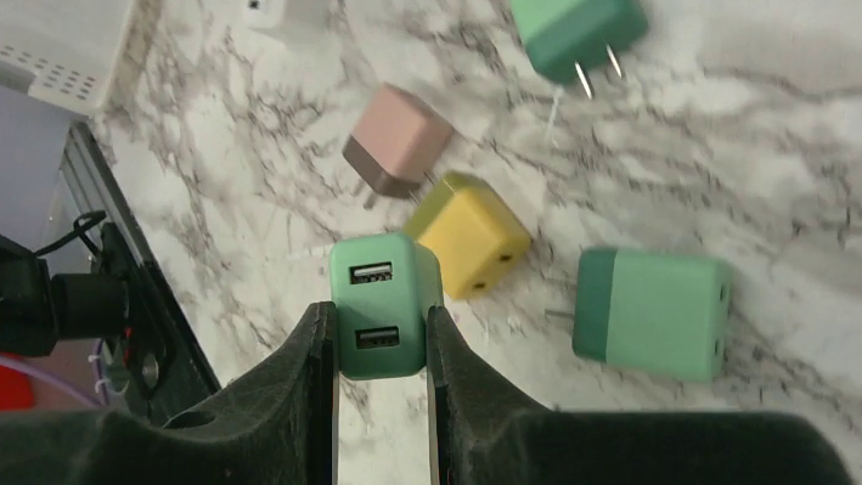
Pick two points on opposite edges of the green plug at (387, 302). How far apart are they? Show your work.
Actual size: about 3.8 cm
Endpoints: (380, 234), (396, 376)
Size in pixels = sqrt((396 - 380)^2 + (376 - 234)^2) = 143 px
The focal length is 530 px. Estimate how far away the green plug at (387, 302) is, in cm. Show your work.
Depth = focal length * actual size / size in pixels = 530 * 3.8 / 143 = 14.1 cm
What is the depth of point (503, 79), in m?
0.245
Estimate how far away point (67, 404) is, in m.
0.643
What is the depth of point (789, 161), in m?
0.171
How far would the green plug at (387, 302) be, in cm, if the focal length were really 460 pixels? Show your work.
Depth = focal length * actual size / size in pixels = 460 * 3.8 / 143 = 12.2 cm
